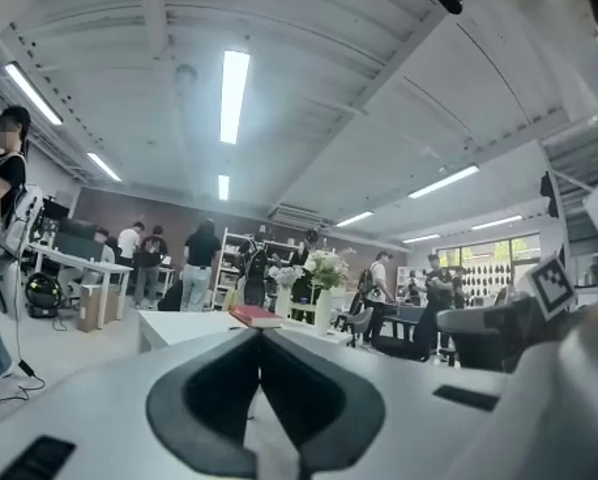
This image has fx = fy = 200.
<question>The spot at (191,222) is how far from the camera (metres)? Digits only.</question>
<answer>4.44</answer>
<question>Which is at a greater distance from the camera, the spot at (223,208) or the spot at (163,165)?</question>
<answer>spot at (223,208)</answer>
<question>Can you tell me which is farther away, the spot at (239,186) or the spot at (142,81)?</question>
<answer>spot at (239,186)</answer>
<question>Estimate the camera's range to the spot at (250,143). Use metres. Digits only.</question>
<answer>2.73</answer>
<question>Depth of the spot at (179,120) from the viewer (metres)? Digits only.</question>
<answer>2.08</answer>
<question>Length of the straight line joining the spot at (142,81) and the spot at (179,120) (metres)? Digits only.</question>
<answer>0.71</answer>
